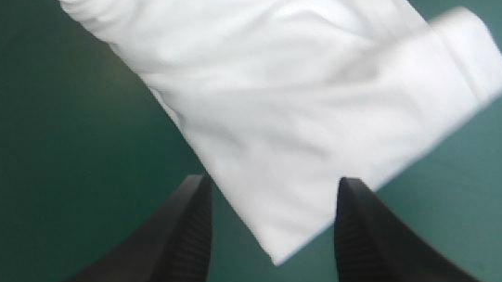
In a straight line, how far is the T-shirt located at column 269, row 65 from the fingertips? 16.9 centimeters
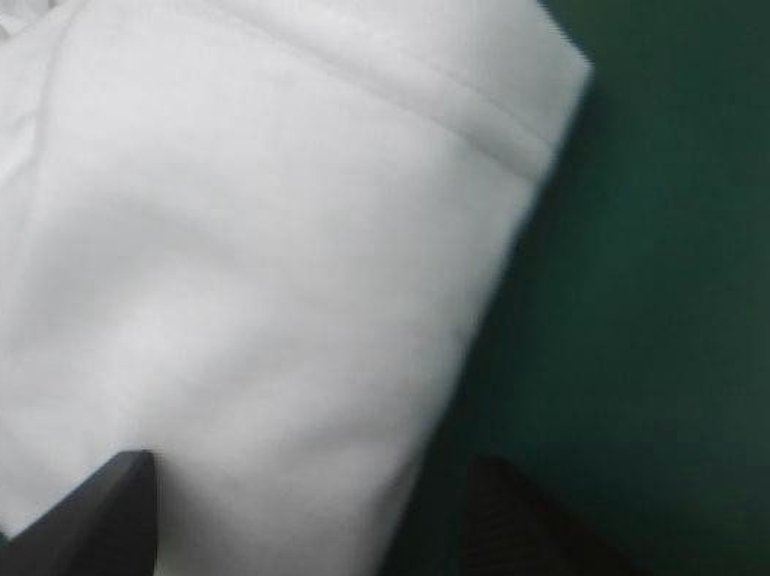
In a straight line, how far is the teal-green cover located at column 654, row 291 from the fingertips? 6.4 centimeters
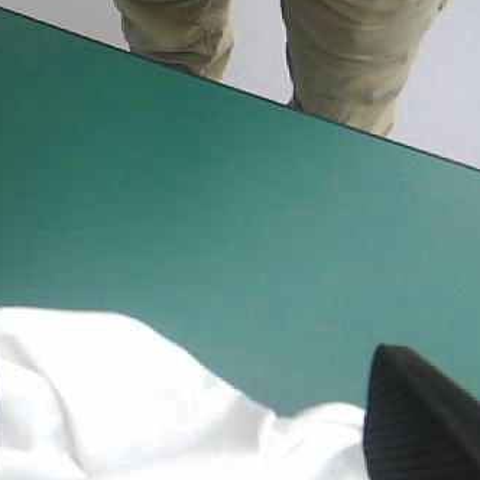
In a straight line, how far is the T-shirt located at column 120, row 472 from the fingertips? 18.5 centimeters
